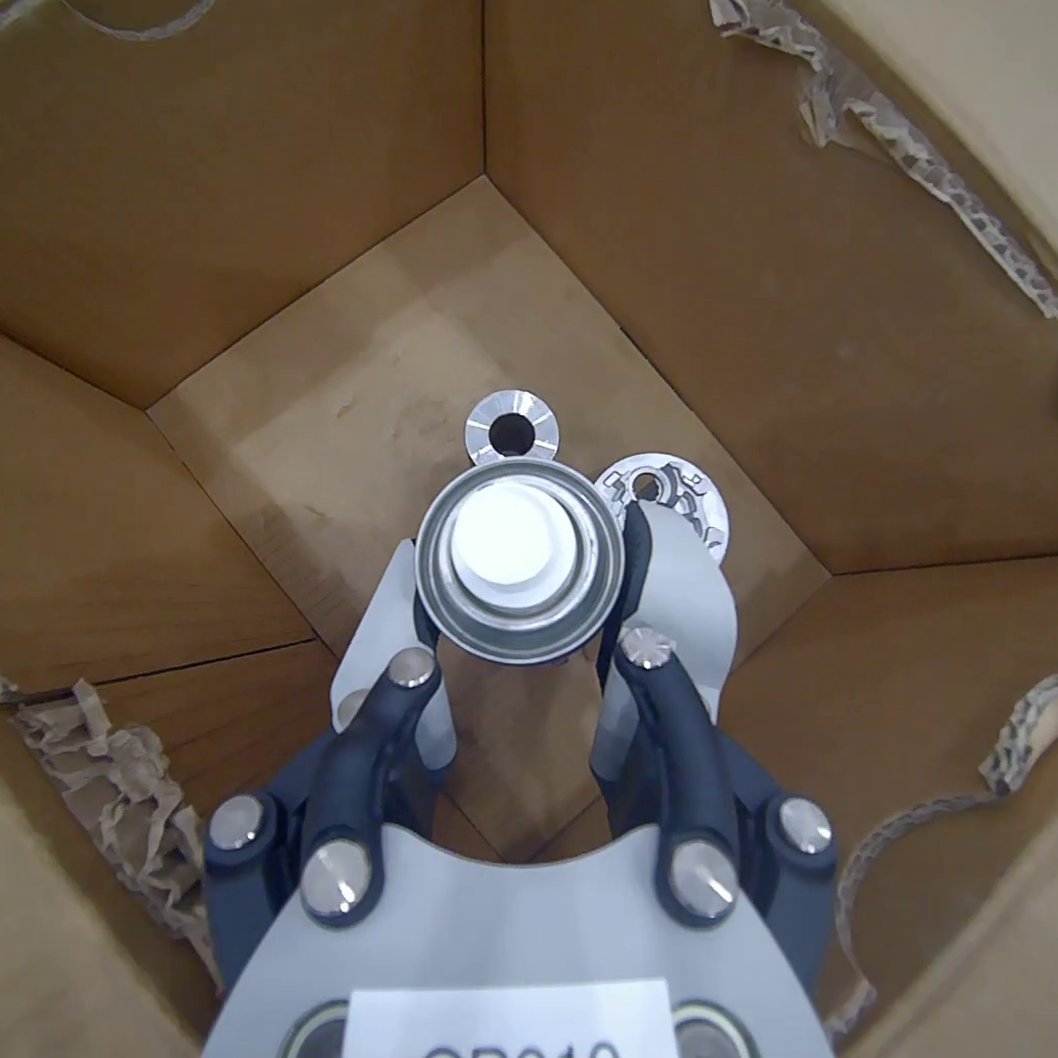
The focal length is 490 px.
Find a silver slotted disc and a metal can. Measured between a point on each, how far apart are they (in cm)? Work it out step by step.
Silver slotted disc: pixel (667, 481), depth ≈ 23.7 cm
Metal can: pixel (519, 560), depth ≈ 9.1 cm
Difference across the image ≈ 7.1 cm
Depth difference = 23.7 - 9.1 = 14.6 cm
Distance = √(difference across the image² + depth difference²) = √(7.1² + 14.6²) = 16.2 cm
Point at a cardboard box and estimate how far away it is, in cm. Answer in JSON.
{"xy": [229, 250], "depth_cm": 18.6}
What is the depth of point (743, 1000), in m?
0.049
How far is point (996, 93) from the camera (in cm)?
10.2
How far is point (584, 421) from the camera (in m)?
0.252
